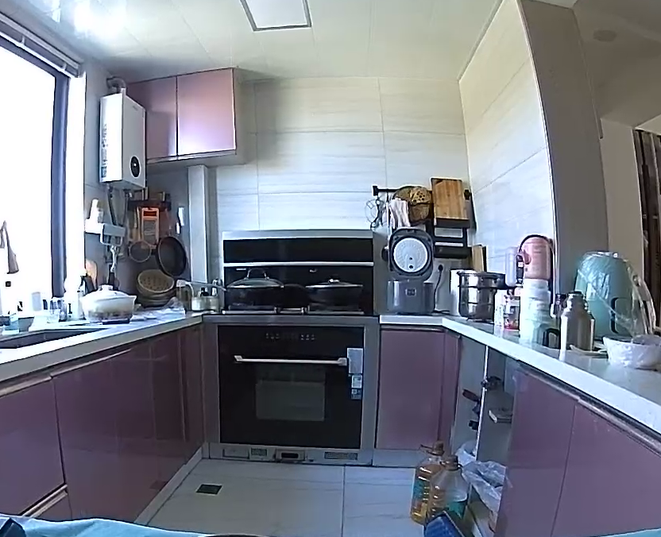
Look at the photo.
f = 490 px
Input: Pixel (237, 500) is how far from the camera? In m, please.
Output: approximately 1.89 meters
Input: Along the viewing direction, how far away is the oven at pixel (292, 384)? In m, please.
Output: approximately 2.37 meters
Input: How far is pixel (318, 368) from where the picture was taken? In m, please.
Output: approximately 2.37 meters
